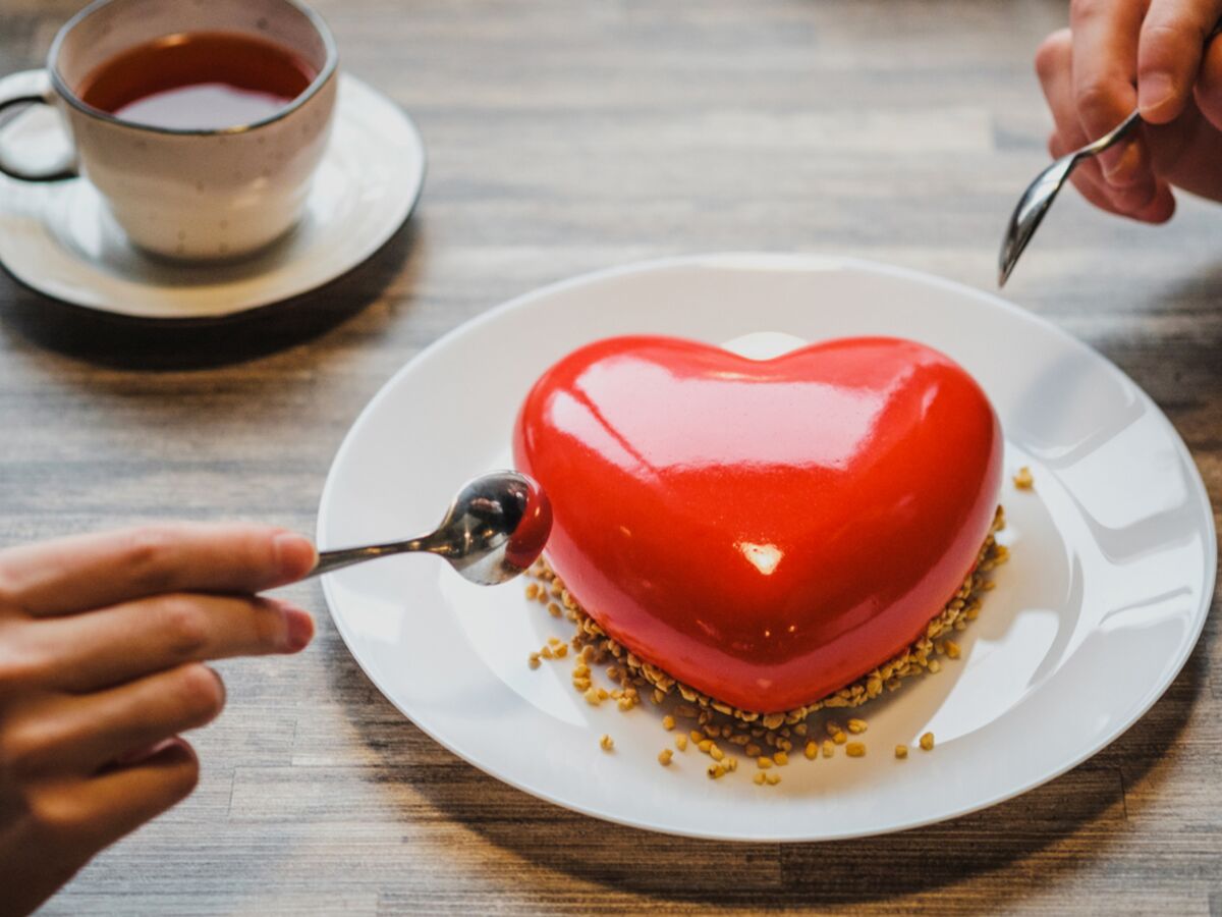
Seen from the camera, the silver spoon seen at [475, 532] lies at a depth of 19.1 inches.
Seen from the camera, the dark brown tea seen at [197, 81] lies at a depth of 24.0 inches.
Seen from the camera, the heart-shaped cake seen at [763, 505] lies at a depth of 19.0 inches.
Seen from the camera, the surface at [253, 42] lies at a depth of 24.1 inches.
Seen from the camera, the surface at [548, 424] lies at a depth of 20.3 inches.
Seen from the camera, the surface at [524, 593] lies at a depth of 20.7 inches.
